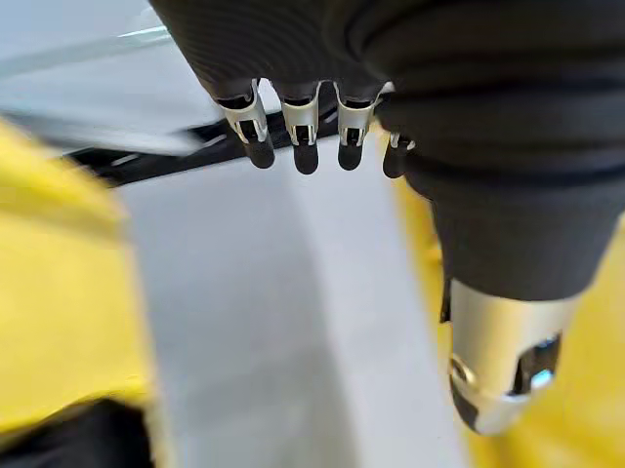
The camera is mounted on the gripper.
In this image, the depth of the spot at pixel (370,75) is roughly 7.2 centimeters.
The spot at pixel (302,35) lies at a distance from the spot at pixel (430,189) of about 4.5 centimeters.
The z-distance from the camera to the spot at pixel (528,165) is 5.3 centimeters.
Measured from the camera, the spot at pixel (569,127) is 4.8 centimeters away.
